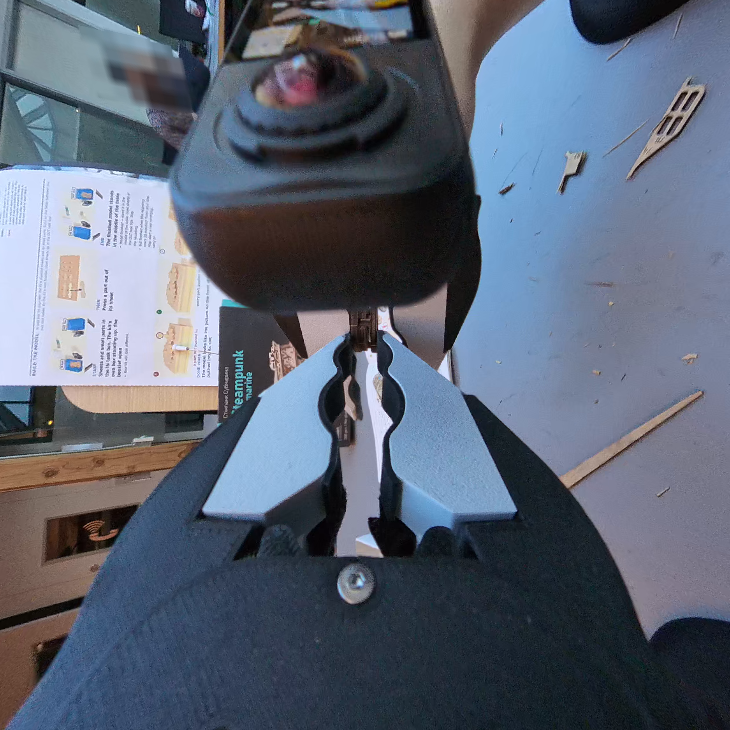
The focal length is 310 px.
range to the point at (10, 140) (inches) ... 123.9
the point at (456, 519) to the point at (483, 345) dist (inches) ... 9.2
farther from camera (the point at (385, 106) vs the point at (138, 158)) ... point at (138, 158)
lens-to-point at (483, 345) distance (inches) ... 10.8
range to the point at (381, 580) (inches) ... 2.0
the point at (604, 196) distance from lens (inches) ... 7.9
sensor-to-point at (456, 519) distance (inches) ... 2.5
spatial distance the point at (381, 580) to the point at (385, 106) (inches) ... 2.9
